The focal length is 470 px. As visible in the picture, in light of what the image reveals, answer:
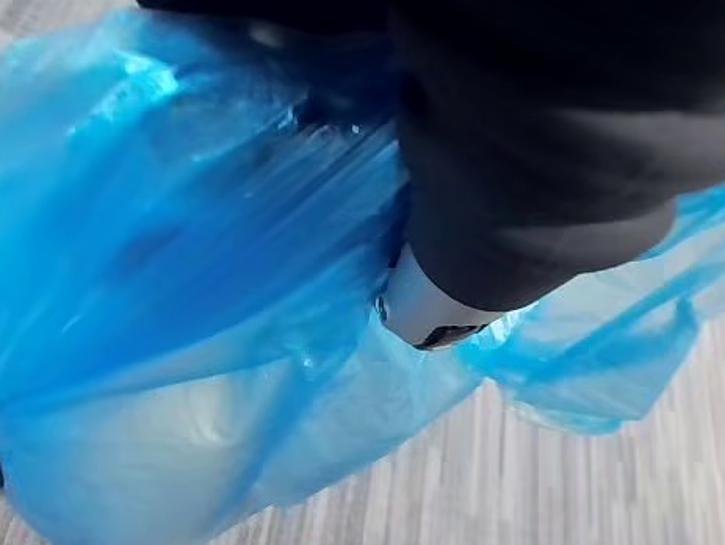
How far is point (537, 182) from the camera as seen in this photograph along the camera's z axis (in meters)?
0.073

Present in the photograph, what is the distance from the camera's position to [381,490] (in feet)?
2.447

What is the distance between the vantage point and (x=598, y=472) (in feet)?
3.485

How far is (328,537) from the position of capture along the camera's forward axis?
0.686m

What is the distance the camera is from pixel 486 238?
8.8 cm

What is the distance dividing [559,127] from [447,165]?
0.91 inches

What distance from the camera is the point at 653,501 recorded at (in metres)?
1.172

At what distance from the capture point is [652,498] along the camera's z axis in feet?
3.833

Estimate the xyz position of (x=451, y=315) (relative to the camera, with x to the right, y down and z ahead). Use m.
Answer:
(0.019, 0.009, 0.096)

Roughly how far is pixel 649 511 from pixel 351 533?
2.956 ft

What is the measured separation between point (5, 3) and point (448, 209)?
0.722 m

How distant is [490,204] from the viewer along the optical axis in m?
0.082

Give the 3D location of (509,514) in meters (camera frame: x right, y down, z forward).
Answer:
(0.277, 0.453, 0.879)

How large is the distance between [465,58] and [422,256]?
4.0 cm

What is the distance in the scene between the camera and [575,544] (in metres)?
0.965

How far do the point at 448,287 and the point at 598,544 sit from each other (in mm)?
1201

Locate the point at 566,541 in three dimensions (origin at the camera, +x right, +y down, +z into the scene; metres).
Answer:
(0.419, 0.552, 0.950)
